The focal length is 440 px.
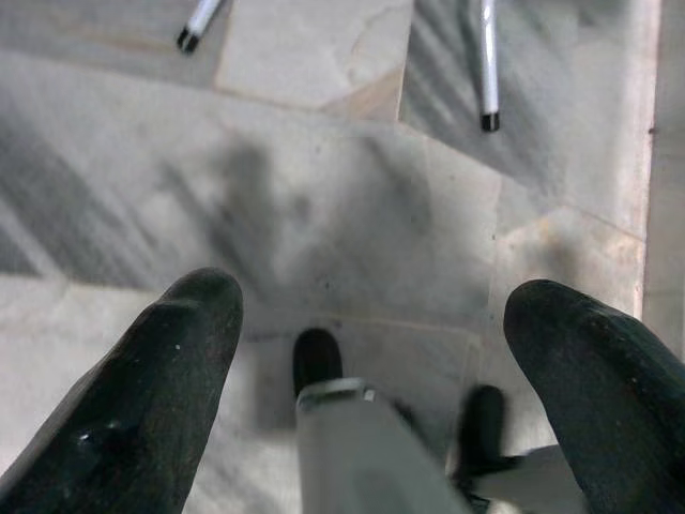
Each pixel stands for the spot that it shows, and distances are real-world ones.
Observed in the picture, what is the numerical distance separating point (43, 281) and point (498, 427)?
0.69 m

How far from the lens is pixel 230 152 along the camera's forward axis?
0.65 meters

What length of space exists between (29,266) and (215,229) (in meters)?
0.25

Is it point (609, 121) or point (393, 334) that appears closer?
point (393, 334)

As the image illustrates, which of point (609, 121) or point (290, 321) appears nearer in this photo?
point (290, 321)

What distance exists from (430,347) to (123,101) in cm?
58.7

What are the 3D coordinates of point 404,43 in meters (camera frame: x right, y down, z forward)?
(0.091, -0.357, 0.733)

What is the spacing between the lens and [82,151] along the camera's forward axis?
61.7 centimetres

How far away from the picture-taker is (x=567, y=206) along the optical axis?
0.76 metres

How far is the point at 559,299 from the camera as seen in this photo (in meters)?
0.09

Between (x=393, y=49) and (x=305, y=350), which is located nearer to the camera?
(x=305, y=350)

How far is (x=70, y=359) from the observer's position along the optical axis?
58.6cm

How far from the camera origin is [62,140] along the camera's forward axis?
61.4 cm

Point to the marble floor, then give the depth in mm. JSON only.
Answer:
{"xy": [343, 205], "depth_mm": 675}

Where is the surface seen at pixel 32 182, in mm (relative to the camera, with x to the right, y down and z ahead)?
(-440, -102, 601)

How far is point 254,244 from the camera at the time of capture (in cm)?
64.4

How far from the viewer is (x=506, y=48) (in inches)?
30.49

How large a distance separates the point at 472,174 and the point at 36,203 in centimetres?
65.3
